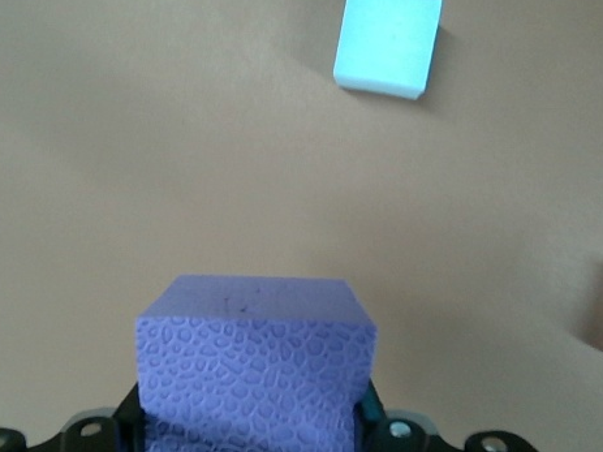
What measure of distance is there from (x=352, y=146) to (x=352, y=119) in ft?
0.069

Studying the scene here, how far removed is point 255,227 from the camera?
0.413 metres

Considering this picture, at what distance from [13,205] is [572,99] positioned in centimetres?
46.2

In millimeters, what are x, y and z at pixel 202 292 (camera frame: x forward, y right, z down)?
(141, -28, 18)

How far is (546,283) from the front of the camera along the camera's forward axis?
393 millimetres

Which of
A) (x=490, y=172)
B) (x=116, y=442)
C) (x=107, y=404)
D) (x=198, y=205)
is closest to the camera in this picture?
(x=116, y=442)

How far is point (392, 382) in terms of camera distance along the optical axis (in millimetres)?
421

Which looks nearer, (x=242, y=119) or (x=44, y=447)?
(x=44, y=447)

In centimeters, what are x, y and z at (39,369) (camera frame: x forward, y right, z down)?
(45.7, -23.9, 13.1)

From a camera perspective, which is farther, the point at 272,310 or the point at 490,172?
the point at 490,172

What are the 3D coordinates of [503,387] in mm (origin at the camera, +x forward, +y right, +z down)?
(410, 161, 129)

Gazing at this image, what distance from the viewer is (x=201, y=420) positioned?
0.124m

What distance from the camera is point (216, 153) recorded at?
0.406 meters

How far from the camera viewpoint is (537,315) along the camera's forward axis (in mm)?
398

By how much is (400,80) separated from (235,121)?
13.9 centimetres

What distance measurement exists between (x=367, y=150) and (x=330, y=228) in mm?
69

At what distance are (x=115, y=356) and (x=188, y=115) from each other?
0.728 feet

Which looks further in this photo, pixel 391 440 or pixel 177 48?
pixel 177 48

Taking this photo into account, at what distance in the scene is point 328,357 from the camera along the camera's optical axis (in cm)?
12.2

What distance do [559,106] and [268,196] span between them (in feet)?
0.750

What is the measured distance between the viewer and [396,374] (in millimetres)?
419

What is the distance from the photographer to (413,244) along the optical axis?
15.77 inches

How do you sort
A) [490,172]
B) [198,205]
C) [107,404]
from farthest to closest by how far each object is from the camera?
[107,404]
[198,205]
[490,172]
